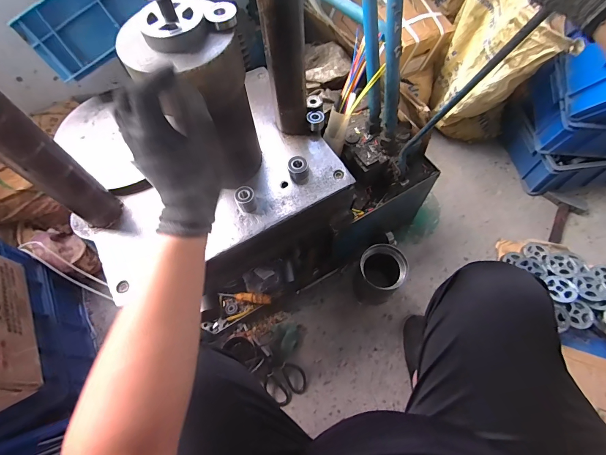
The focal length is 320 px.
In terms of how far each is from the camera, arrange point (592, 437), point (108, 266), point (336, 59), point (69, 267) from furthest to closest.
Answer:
1. point (69, 267)
2. point (336, 59)
3. point (108, 266)
4. point (592, 437)

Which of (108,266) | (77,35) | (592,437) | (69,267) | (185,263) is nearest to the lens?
(185,263)

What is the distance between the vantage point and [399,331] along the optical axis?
0.905m

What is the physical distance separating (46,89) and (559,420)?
1367 millimetres

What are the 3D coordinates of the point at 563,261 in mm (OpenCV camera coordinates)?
(750, 99, 917)

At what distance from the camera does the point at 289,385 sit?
84.6 cm

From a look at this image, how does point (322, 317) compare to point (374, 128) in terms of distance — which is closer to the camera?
point (374, 128)

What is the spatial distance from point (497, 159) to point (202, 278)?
1.199 m

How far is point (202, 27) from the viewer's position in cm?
39.8

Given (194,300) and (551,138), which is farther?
(551,138)

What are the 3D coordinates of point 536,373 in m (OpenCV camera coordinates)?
(0.319, 0.199, 0.436)

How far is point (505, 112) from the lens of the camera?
116.1 centimetres

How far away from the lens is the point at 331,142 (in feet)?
2.344

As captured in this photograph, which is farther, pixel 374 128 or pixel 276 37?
pixel 374 128

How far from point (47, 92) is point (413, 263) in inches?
47.77

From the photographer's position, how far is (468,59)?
0.964 meters

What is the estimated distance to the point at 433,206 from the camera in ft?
3.532

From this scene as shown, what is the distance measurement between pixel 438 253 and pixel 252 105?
71.2 centimetres

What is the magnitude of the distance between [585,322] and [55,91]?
1638mm

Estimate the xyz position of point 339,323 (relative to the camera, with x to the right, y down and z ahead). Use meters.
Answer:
(0.105, 0.276, 0.915)

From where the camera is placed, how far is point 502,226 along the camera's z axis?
1058 mm

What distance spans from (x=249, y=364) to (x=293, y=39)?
709mm

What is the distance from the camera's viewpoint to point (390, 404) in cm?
83.9
